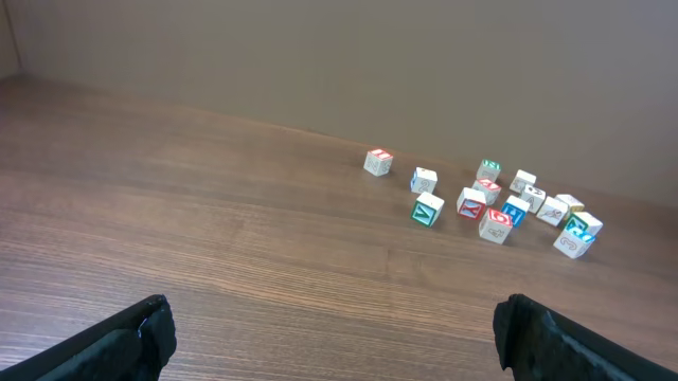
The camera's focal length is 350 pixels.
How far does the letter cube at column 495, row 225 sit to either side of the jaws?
Right by 7.9 in
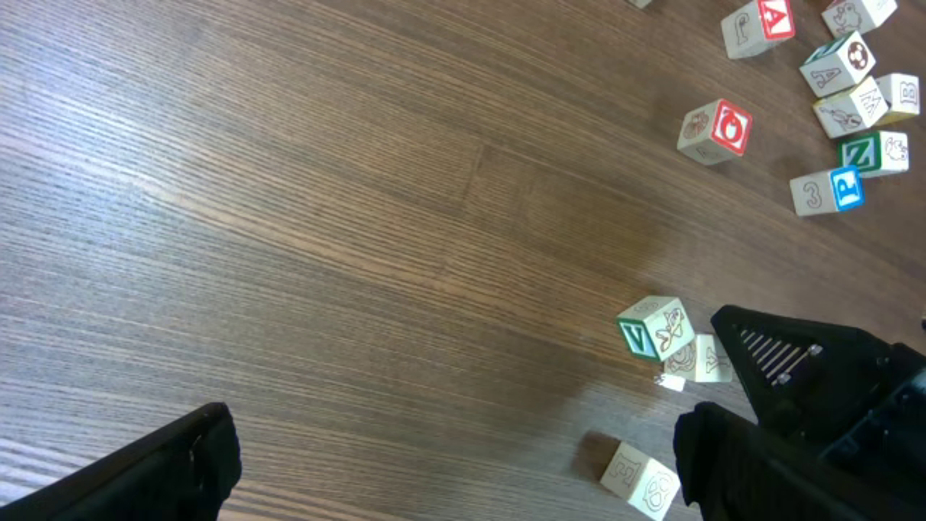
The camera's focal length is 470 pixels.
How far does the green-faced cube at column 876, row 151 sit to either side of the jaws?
Right by 12.4 in
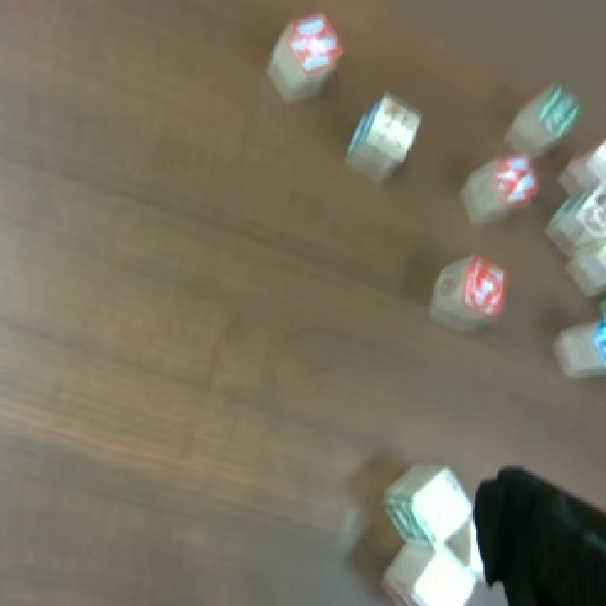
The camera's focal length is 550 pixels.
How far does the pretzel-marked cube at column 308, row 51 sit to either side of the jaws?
Right by 2.0 in
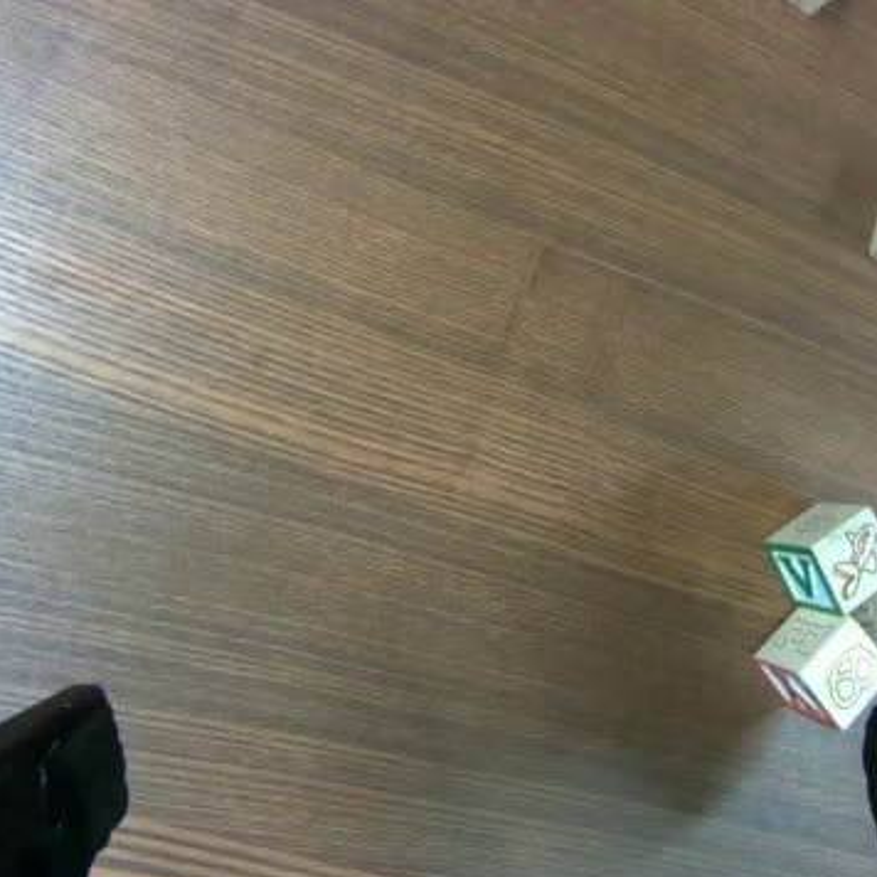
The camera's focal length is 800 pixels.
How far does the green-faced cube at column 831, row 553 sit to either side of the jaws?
Right by 4.6 in
